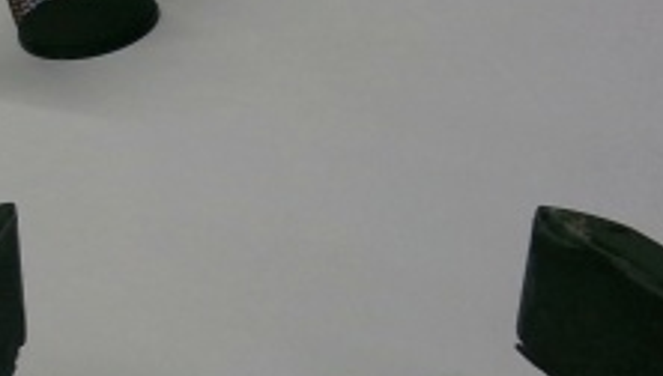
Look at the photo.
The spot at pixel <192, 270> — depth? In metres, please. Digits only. 0.219
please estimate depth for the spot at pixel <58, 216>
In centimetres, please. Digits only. 23.9
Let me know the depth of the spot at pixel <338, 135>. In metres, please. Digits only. 0.277
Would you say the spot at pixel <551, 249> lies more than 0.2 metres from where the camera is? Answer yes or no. no
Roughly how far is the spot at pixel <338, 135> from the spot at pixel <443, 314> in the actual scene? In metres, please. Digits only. 0.098
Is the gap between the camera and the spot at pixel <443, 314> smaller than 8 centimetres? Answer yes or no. no
